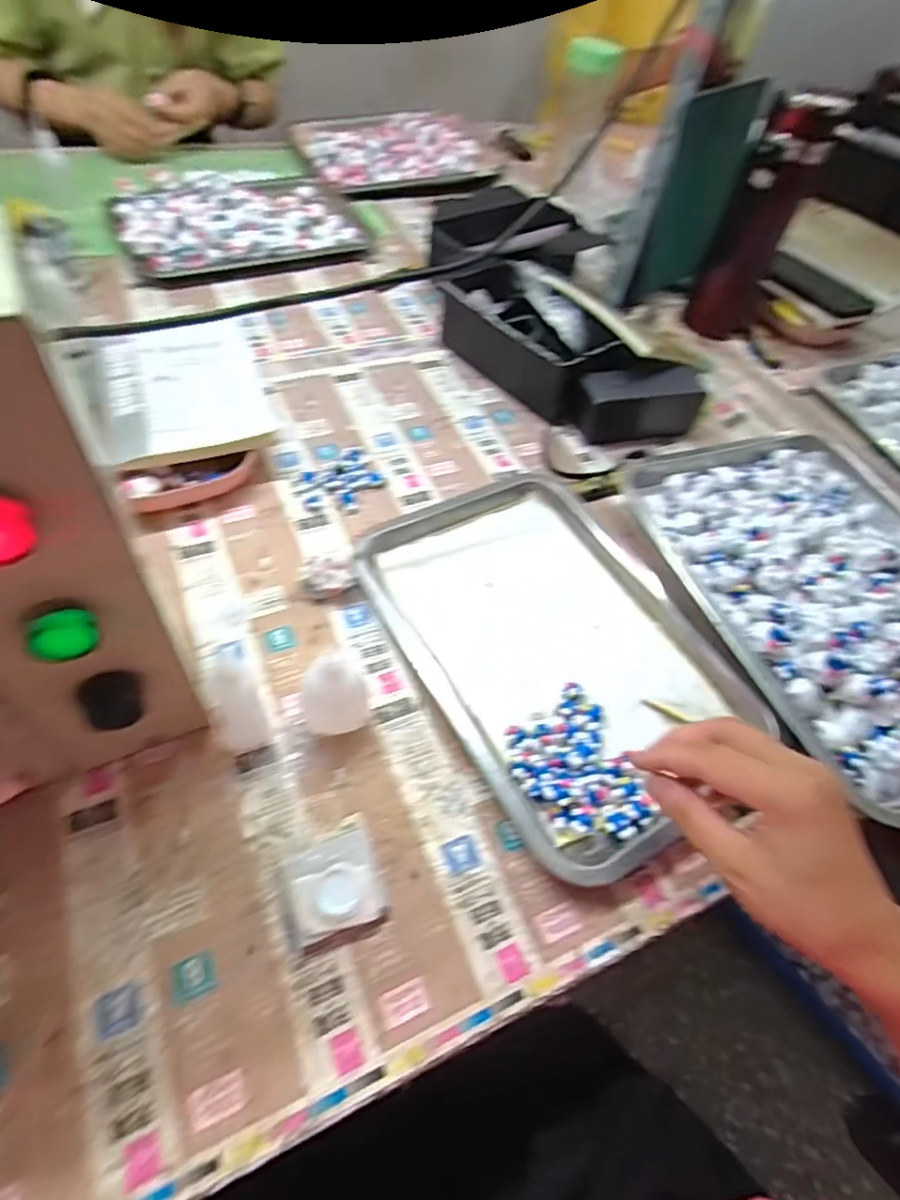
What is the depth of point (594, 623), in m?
0.452
